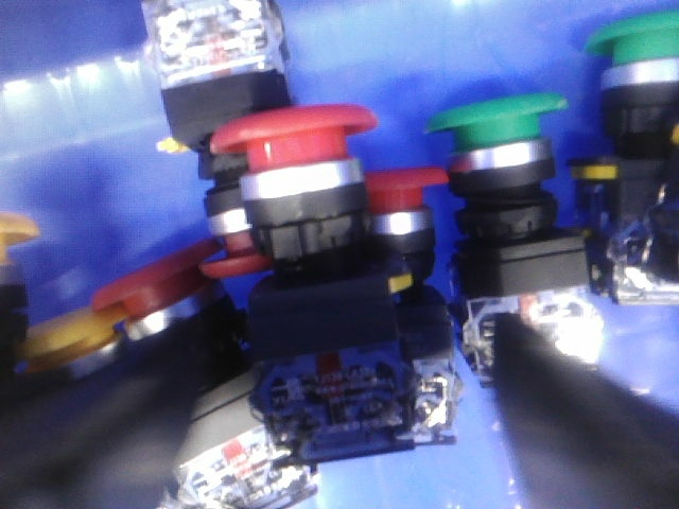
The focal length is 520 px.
the spot at (407, 104) camera depth: 16.9 centimeters
the spot at (225, 223) depth from viewpoint: 14.2 centimeters
the spot at (151, 172) range from camera: 16.7 centimeters
camera depth of the spot at (18, 232): 12.4 centimeters
camera depth of the spot at (213, 19): 13.9 centimeters
measured depth of the spot at (477, 483): 17.5 centimeters
the spot at (394, 420) depth: 11.5 centimeters
